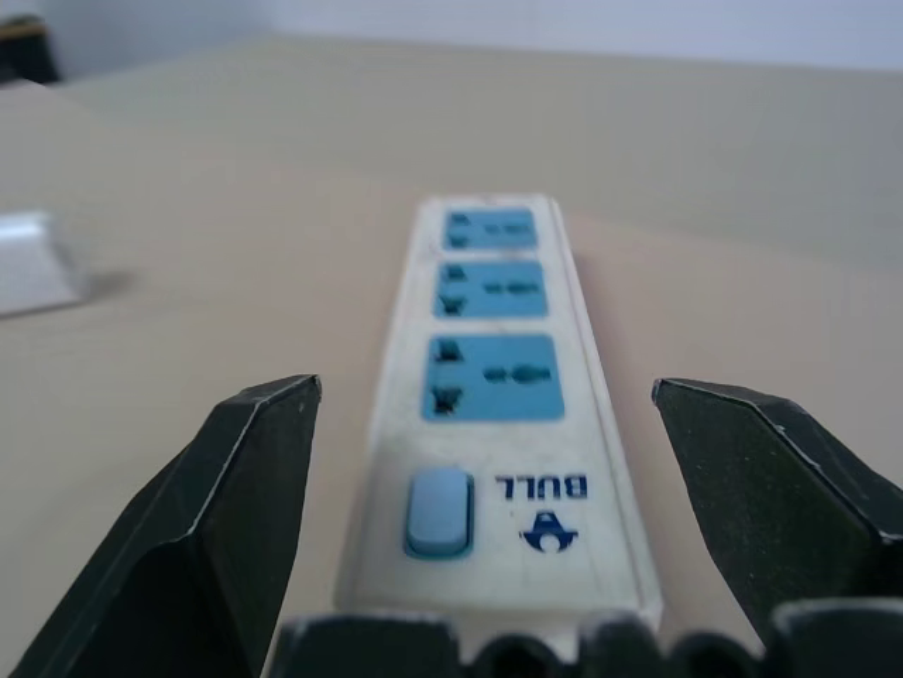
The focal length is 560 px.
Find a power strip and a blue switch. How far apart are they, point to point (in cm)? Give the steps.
Power strip: at (497, 521), depth ~ 11.1 cm
Blue switch: at (440, 504), depth ~ 11.3 cm
Gap across the image ~ 1.2 cm
Depth gap = 11.3 - 11.1 = 0.2 cm
Total distance = sqrt(gap across the image**2 + depth gap**2) = sqrt(1.2**2 + 0.2**2) = 1.2 cm
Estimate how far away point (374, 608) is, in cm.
9.7
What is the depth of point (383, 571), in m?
0.104
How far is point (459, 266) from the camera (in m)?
0.196
